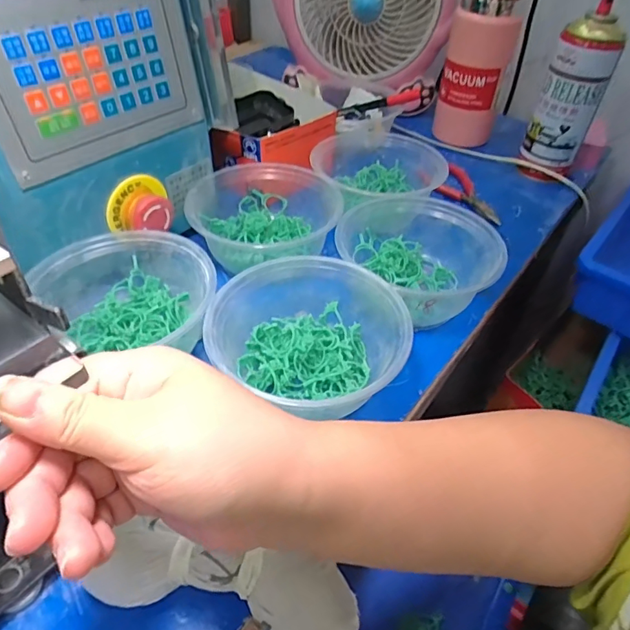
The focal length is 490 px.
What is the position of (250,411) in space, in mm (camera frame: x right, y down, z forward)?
(-24, 36, 183)

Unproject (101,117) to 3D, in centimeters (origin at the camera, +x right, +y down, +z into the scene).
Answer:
(-15.5, -14.3, 36.1)

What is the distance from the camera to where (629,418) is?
56.5 centimetres

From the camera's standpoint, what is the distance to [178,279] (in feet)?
1.32

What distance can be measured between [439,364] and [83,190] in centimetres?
30.2

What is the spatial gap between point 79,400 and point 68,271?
9.71 inches

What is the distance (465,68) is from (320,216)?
285mm

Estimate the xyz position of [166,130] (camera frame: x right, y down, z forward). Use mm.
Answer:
(-121, -150, 407)

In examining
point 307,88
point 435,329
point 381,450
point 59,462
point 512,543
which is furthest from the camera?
point 307,88

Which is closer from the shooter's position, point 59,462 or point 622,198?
point 59,462

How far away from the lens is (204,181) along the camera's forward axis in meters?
0.46

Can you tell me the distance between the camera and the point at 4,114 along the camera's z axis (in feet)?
1.03

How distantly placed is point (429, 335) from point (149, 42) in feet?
1.03

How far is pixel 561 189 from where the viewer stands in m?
0.57

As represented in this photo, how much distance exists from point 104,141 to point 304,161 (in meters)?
0.19

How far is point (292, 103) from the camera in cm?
60.2

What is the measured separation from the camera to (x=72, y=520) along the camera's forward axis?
16.5 cm

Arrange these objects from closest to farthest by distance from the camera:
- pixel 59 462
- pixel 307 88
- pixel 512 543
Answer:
pixel 59 462 → pixel 512 543 → pixel 307 88

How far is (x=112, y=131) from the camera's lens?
14.60 inches

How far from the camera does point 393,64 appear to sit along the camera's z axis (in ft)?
2.20

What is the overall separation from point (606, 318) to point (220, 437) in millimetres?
557

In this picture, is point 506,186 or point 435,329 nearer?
point 435,329

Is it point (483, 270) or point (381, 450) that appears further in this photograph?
point (483, 270)
